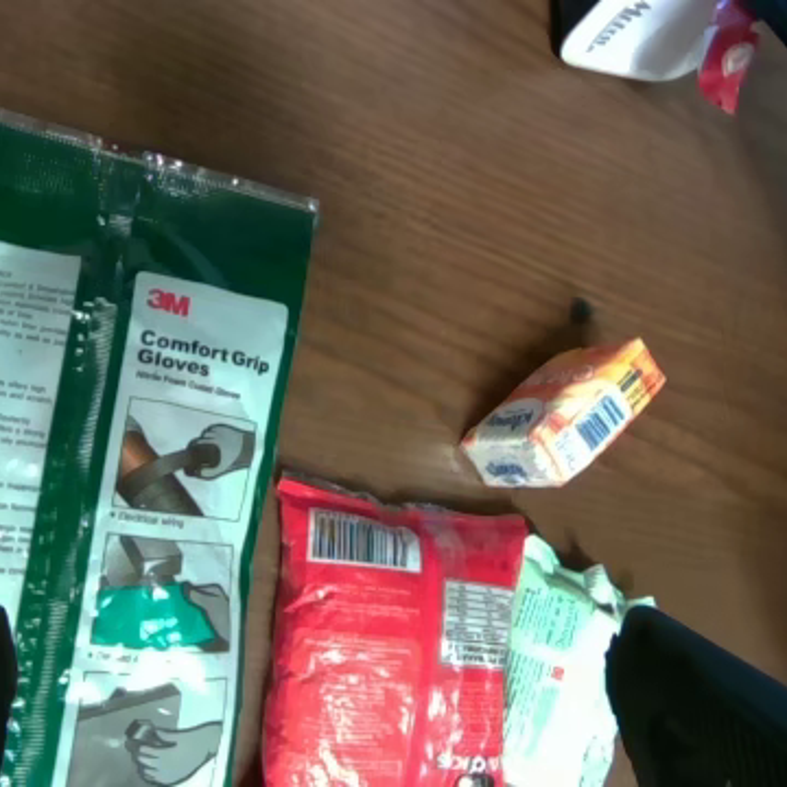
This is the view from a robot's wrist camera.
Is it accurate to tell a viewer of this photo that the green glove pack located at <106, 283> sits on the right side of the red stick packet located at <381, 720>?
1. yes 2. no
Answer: 2
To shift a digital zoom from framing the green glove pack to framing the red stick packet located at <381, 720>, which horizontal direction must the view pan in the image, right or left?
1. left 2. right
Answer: 2
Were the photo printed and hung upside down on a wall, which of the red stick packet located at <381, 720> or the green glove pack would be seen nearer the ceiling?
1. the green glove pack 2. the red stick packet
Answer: 2
